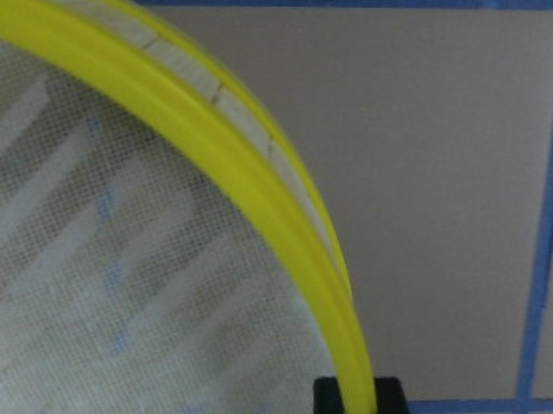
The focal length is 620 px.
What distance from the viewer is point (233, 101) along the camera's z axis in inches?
4.67

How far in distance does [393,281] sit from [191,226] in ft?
0.69

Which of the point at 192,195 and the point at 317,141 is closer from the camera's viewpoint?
the point at 192,195

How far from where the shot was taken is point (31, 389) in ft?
0.58

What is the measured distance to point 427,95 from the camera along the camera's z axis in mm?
304

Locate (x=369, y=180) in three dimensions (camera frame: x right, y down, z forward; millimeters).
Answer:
(49, -14, 321)

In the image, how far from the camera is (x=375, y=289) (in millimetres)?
345

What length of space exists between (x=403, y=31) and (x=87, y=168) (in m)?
0.19

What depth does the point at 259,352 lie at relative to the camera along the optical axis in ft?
0.55

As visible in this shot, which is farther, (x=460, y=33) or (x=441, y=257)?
(x=441, y=257)

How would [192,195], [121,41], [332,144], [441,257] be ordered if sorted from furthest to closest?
[441,257] > [332,144] > [192,195] > [121,41]

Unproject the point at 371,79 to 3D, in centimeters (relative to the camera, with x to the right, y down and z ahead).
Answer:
(4.7, -6.4, 30.2)

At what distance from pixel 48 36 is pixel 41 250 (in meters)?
0.08

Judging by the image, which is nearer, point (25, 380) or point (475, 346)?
point (25, 380)

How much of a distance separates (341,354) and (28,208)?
3.37 inches

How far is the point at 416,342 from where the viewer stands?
1.173 feet

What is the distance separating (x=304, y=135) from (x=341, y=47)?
4.8 centimetres

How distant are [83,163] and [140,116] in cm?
4.8

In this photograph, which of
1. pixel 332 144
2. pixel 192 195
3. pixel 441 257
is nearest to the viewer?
pixel 192 195

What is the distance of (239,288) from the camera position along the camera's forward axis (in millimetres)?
162

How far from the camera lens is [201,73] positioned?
0.386ft

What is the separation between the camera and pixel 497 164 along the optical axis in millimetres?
316

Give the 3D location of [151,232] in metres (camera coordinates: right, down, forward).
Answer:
(-0.032, 0.006, 0.160)
